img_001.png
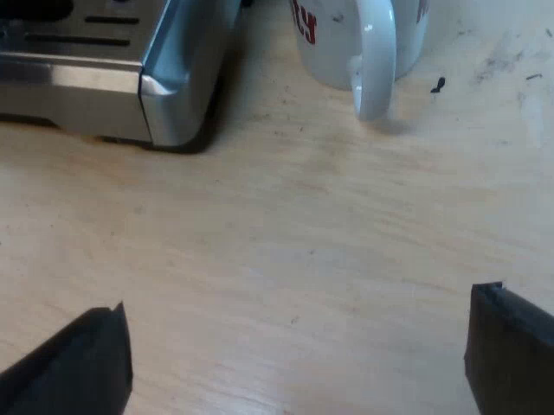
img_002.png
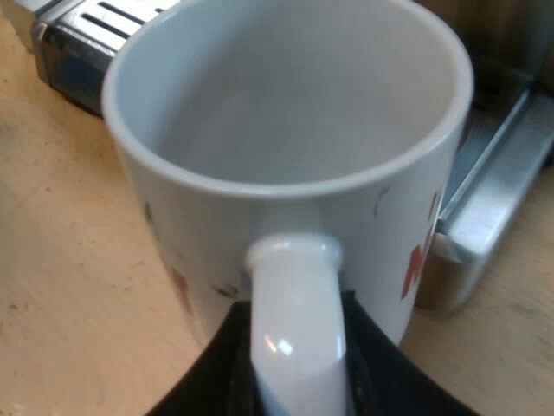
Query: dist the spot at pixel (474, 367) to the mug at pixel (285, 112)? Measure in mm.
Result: 176
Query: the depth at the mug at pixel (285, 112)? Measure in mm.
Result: 168
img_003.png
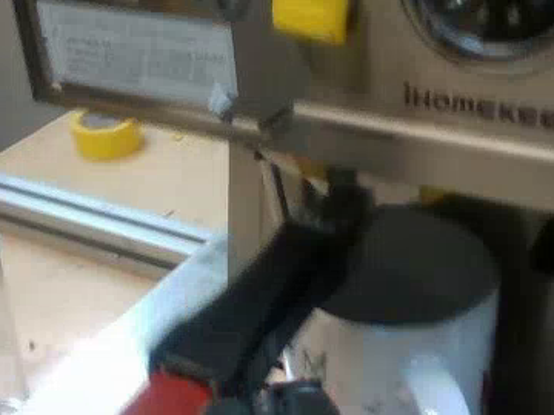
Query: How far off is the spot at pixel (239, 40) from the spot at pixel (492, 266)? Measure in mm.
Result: 151
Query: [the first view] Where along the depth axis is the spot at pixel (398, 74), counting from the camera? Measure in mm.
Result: 331
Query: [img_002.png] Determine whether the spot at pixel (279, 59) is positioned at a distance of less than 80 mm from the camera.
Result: No.
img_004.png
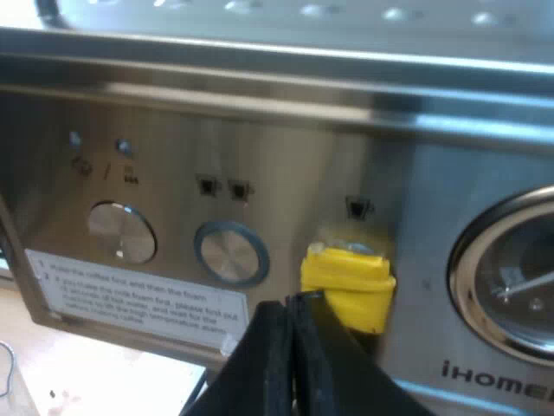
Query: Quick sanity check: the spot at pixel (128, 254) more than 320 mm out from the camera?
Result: No.
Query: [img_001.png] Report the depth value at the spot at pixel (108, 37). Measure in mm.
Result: 301
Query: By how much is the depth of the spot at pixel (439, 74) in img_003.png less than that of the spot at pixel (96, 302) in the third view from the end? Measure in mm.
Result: 62
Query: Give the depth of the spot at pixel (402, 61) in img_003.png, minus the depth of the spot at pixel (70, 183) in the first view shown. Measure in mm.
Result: -90
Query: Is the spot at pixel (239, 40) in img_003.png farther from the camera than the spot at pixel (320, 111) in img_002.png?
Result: Yes.
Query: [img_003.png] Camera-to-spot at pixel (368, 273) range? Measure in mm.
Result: 356
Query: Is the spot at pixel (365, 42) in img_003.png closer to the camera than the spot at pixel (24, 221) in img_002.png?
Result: Yes.
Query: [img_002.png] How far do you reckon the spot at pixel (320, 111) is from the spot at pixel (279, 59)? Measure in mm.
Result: 22
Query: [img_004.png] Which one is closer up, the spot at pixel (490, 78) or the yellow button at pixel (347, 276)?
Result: spot at pixel (490, 78)
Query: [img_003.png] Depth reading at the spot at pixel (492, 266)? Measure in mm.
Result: 358
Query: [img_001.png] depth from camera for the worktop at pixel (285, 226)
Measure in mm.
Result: 300
